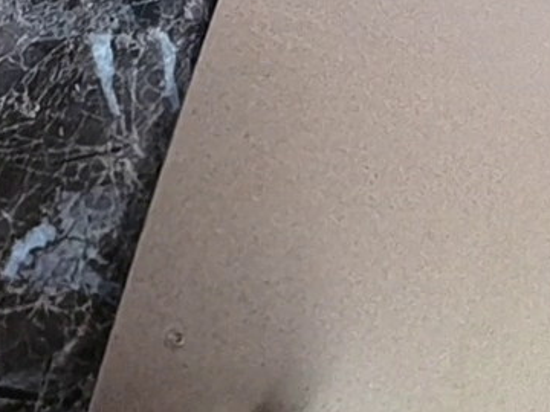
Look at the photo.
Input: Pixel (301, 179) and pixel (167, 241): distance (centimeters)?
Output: 4.1 centimeters.
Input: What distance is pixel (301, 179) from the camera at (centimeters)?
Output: 14.1 centimeters.
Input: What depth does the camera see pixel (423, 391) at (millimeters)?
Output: 146 millimeters.
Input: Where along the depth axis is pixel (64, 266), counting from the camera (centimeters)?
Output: 10.8 centimeters.
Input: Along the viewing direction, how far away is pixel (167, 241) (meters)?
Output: 0.121 meters.
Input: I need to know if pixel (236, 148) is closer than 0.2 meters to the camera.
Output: Yes.
